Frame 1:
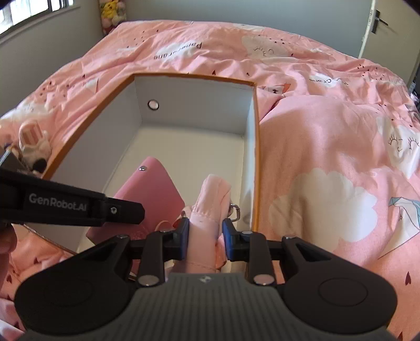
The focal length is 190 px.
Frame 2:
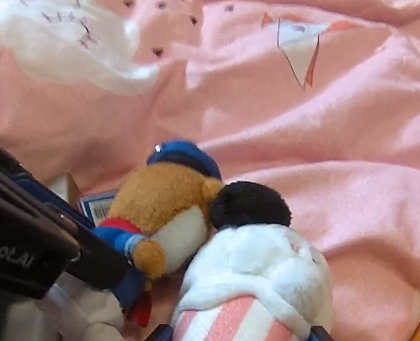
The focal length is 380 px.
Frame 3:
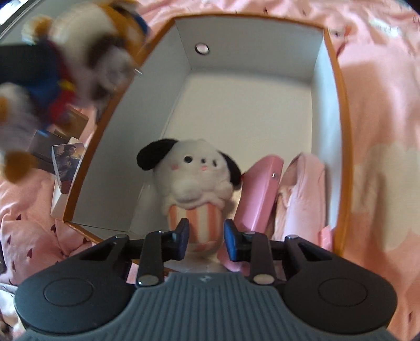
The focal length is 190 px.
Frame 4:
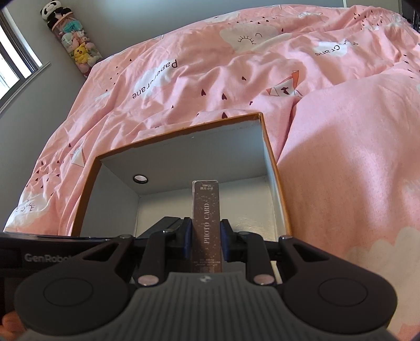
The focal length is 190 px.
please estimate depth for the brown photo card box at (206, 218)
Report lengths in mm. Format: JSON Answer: {"estimate_mm": 141}
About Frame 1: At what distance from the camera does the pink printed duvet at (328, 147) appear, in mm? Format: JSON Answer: {"estimate_mm": 231}
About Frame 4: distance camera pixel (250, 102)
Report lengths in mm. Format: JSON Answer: {"estimate_mm": 350}
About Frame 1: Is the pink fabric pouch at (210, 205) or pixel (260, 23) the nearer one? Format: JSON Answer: {"estimate": "pink fabric pouch at (210, 205)"}
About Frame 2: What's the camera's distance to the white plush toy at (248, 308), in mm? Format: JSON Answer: {"estimate_mm": 126}
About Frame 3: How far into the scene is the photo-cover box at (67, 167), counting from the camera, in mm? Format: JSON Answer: {"estimate_mm": 222}
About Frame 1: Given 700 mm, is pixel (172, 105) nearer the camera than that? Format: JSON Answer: {"estimate": true}
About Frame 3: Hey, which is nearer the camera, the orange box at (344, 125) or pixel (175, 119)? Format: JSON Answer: {"estimate": "orange box at (344, 125)"}
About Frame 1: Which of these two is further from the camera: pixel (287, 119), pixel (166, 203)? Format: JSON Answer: {"estimate": "pixel (287, 119)"}
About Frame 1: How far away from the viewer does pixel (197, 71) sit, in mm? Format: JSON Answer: {"estimate_mm": 473}
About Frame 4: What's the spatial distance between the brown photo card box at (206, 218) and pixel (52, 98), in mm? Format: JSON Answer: {"estimate_mm": 1872}
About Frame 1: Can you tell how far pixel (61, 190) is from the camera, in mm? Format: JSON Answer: {"estimate_mm": 75}
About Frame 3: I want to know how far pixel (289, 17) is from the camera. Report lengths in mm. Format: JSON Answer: {"estimate_mm": 172}
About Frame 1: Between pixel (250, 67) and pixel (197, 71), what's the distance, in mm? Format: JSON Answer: {"estimate_mm": 152}
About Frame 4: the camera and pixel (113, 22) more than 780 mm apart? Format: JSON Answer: {"estimate": true}
